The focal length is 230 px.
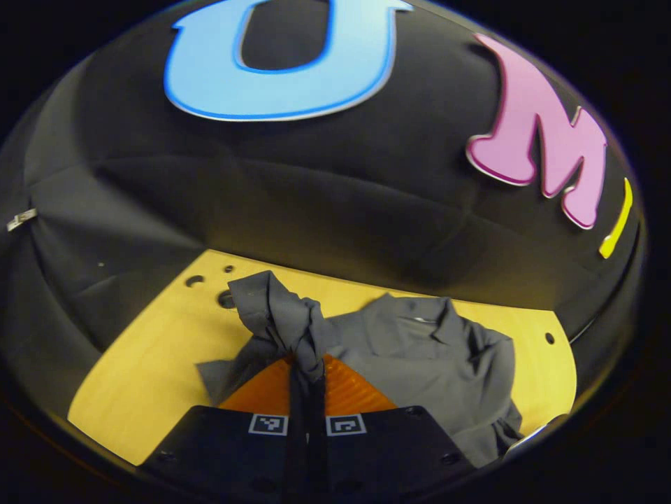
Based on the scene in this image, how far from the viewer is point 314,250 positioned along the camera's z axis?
0.398 meters

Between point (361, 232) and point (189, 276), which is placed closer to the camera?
point (361, 232)

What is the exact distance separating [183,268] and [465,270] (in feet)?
2.035

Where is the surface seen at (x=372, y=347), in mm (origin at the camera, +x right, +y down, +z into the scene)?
(64, 172, 326)

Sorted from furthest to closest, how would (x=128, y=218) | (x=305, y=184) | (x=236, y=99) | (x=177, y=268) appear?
(x=177, y=268) → (x=128, y=218) → (x=305, y=184) → (x=236, y=99)

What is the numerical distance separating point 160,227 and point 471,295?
2.373 feet

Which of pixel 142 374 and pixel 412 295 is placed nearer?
pixel 142 374

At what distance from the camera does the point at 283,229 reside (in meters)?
0.361

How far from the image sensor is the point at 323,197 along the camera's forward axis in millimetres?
299

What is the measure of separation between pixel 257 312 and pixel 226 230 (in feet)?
0.999

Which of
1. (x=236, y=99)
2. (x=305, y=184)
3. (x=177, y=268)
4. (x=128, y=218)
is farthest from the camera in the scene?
(x=177, y=268)

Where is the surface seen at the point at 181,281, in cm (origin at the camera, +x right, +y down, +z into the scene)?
(-32.3, 6.9, 38.8)

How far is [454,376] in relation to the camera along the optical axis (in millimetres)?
285

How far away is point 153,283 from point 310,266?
0.430m

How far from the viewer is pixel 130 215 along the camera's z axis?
338 mm

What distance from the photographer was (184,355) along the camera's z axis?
25.0 centimetres

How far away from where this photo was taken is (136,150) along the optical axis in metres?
0.234

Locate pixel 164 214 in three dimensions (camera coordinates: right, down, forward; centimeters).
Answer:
(-34.5, -9.1, 35.4)

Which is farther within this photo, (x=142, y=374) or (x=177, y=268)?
(x=177, y=268)

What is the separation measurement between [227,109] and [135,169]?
24.6cm

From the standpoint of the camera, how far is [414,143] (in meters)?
0.220

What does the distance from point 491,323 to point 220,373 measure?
22.27 inches

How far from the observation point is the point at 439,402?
241mm
